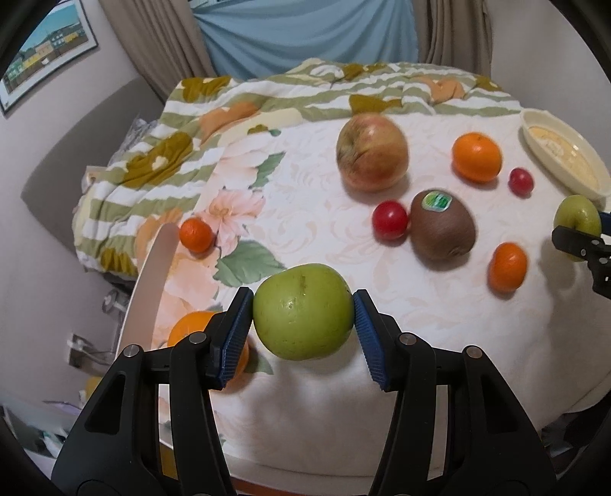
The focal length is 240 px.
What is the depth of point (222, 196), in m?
0.272
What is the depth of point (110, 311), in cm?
76.6
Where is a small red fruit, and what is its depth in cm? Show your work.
Pixel: (391, 218)
Opposite edges: (387, 200), (393, 239)
Apparent span = sqrt((393 - 387)^2 + (239 - 200)^2) = 39 px
Real span: about 3.0 cm
Depth = focal length * real span / apparent span = 240 * 3.0 / 39 = 18.5 cm
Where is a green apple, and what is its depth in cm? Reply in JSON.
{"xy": [304, 307], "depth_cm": 9.2}
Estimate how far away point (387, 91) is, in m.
0.709
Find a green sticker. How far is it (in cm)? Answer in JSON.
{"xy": [435, 202], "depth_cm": 14.8}
